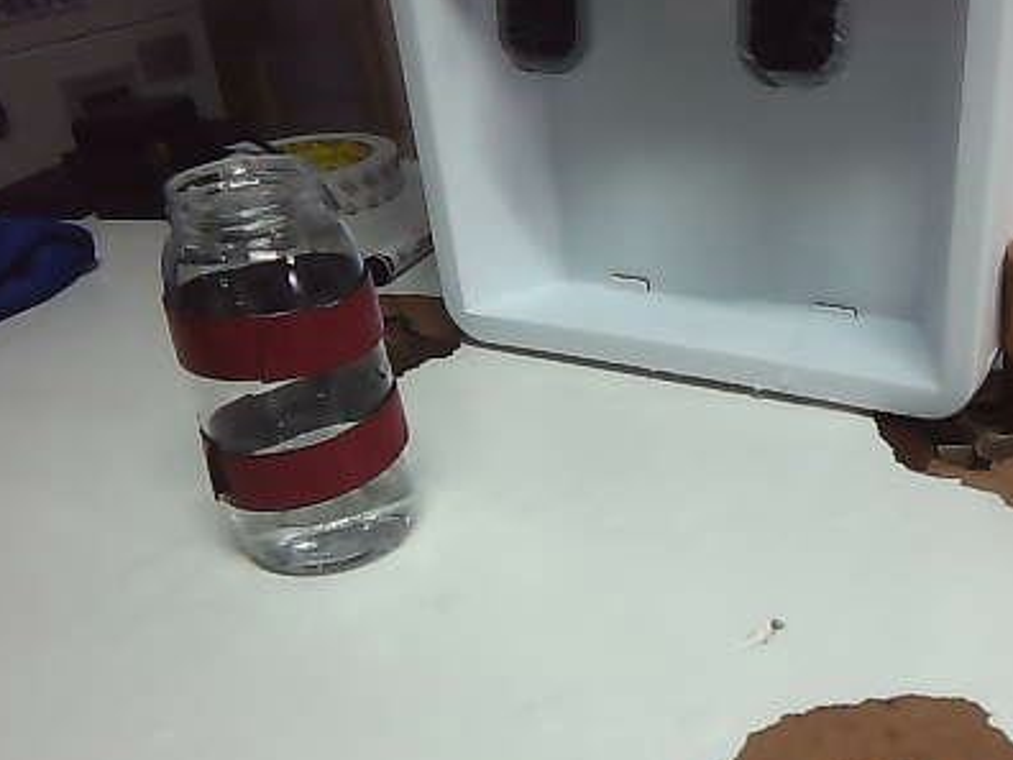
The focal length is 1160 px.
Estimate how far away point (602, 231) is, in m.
0.544
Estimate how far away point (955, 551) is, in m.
0.392
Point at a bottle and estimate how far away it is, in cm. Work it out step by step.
Pixel: (269, 295)
Edges: (231, 157), (342, 570)
Size in the image = √((342 - 231)² + (570 - 157)²) = 428 px
Physical size ≈ 13.6 cm
Distance = focal length · physical size / size in the image = 1160 · 13.6 / 428 = 36.9 cm
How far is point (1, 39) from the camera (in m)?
1.816
